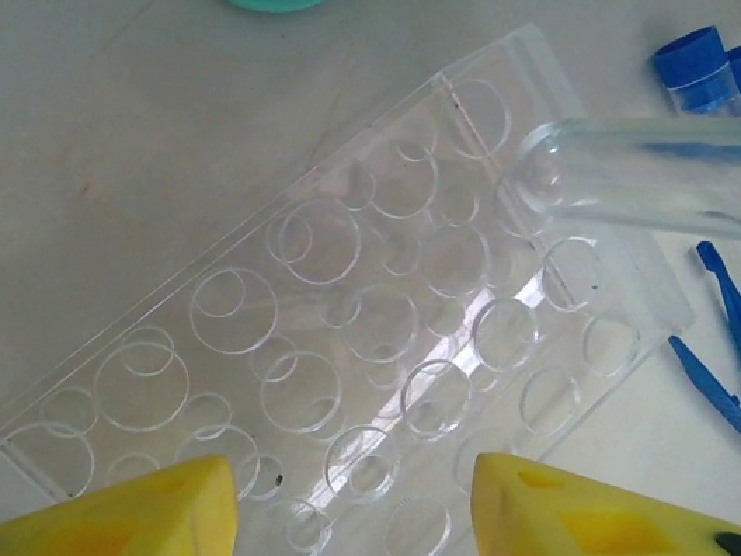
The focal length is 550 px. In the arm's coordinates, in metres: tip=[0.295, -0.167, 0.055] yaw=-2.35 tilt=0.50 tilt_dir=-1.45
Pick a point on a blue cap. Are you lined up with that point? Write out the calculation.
Blue cap: pixel (695, 56)
Going straight down, the gripper lands at: (300, 415)
Error right in the image ≈ 0.108 m
Error up in the image ≈ 0.090 m
Image right, in the arm's axes = (cos(yaw), sin(yaw)) = (cos(-2.35), sin(-2.35)) = (-0.703, -0.711)
Image up, in the arm's axes = (-sin(yaw), cos(yaw)) = (0.711, -0.703)
Move = error right × image right + error up × image up = 0.108 × (-0.703, -0.711) + 0.090 × (0.711, -0.703) = (-0.012, -0.140) m
Goal = tip + move = (0.295, -0.167) + (-0.012, -0.140) = (0.283, -0.307) m
Distance to move = √((-0.012)² + (-0.140)²) = 0.141 m
Lined up (within 0.02 m)? 0.141 ≥ 0.02, so no
